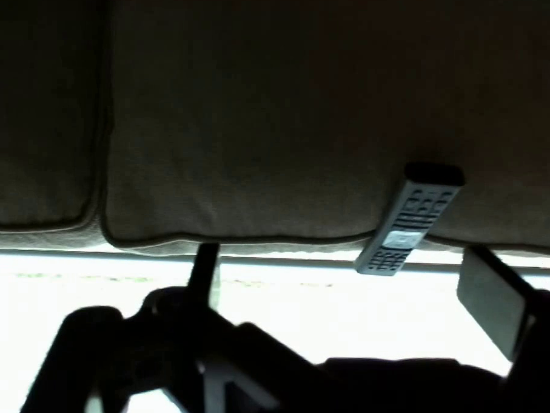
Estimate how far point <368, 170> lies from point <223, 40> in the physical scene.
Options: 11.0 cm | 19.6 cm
19.6 cm
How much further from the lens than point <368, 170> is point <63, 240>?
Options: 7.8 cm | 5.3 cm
7.8 cm
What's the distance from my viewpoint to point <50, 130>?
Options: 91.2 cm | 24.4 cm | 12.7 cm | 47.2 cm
47.2 cm
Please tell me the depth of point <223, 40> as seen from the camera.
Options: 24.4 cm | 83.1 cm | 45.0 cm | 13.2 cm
45.0 cm
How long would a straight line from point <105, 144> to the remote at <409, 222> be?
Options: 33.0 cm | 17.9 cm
33.0 cm
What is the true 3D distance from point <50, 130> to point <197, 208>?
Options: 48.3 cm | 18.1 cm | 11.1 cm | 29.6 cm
18.1 cm
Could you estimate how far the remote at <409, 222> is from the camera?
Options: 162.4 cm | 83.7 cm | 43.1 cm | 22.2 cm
43.1 cm
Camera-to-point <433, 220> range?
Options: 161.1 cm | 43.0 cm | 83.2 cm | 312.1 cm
43.0 cm
